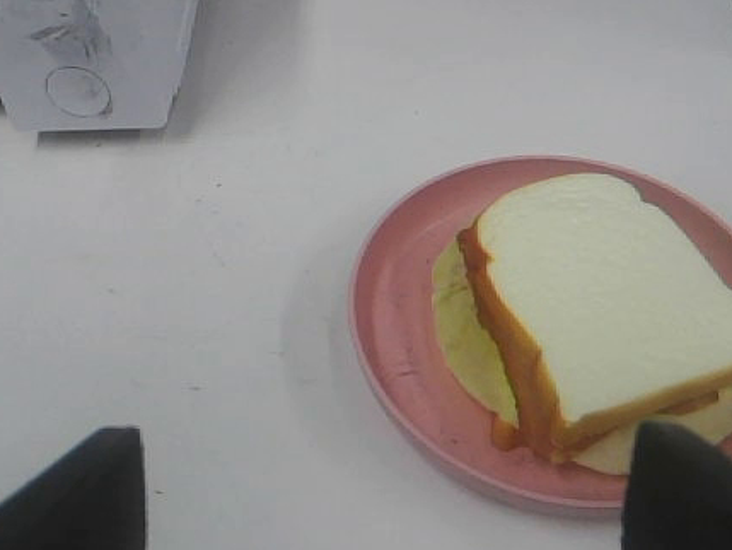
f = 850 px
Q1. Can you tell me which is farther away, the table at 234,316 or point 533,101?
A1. Point 533,101.

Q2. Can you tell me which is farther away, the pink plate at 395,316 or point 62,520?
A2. The pink plate at 395,316.

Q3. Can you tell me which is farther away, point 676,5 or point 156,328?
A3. Point 676,5.

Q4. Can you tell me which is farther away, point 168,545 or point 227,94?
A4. Point 227,94.

